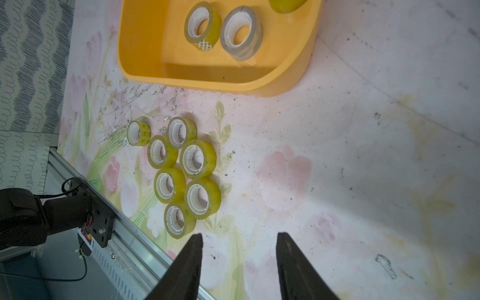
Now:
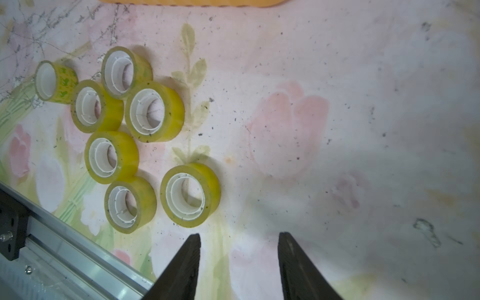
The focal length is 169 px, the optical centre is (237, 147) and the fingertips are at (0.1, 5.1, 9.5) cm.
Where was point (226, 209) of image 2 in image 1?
[242, 230]
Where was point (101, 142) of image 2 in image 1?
[164, 175]
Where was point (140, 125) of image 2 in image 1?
[188, 166]
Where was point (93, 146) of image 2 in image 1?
[159, 177]
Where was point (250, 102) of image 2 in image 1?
[259, 156]
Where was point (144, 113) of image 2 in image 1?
[191, 158]
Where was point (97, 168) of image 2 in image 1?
[160, 192]
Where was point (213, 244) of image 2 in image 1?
[232, 254]
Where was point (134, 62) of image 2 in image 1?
[186, 126]
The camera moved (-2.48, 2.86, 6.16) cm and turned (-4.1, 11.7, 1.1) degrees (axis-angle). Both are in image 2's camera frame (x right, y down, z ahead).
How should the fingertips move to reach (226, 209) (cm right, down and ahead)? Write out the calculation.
Match in image 1: (242, 230)
Lens distortion: small
Without the rotation = (242, 230) rotated by (4.1, -11.7, -1.1) degrees = (209, 217)
Disparity in x = 209 - 226 = -17 px
Pixels from centre = 209 - 237 = -28 px
Depth = (focal length × move right - pixels from centre × move ahead) / disparity = (169 × (-2.48) - (-28) × 6.16) / (-17) = (-419.12 - (-172.48)) / (-17) = -246.64 / (-17) = 14.5 cm
Right of the camera ≈ -0.9 cm
Down from the camera ≈ 5.0 cm
From the fingertips = (right, down, depth) - fingertips = (-0.9, 5.0, 14.5) - (0.1, 5.1, 9.5) = (-1.0, -0.1, 5.0) cm
If I closed now, would that point be between the fingertips? no
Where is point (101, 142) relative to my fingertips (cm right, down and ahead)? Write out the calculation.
Match in image 1: (164, 175)
Lens distortion: small, but non-square pixels can throw off triangulation
Estimated depth ≈ 16.1 cm
Right of the camera = (x - centre x) × depth / focal length = (101 - 237) × 16.1 / 169 = -13.0 cm
Down from the camera = (y - centre y) × depth / focal length = (142 - 147) × 16.1 / 169 = -0.5 cm
From the fingertips = (right, down, depth) - fingertips = (-13.0, -0.5, 16.1) - (0.1, 5.1, 9.5) = (-13.1, -5.6, 6.6) cm
If I closed now, would that point be between the fingertips? no
